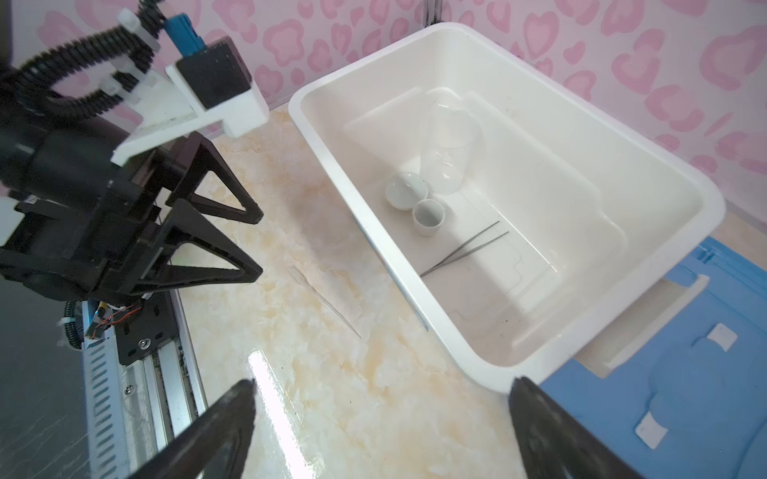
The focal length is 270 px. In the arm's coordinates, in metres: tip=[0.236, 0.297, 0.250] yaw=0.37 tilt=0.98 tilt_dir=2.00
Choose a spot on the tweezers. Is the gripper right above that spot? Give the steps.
Tweezers: at (448, 259)
Where the gripper would land: (399, 398)
Offset right in the image ≈ 0.075 m
Offset up in the image ≈ 0.157 m
Image right, in the arm's axes = (cos(yaw), sin(yaw)) = (cos(0.37), sin(0.37)) = (0.932, 0.362)
Image up, in the arm's axes = (-sin(yaw), cos(yaw)) = (-0.362, 0.932)
Move = offset right × image right + offset up × image up = 0.075 × (0.932, 0.362) + 0.157 × (-0.362, 0.932) = (0.013, 0.173) m
Goal = tip + move = (0.236, 0.297) + (0.013, 0.173) = (0.249, 0.470) m
Distance to move = √(0.013² + 0.173²) = 0.173 m
Lined up (within 0.02 m)? 0.173 ≥ 0.02, so no
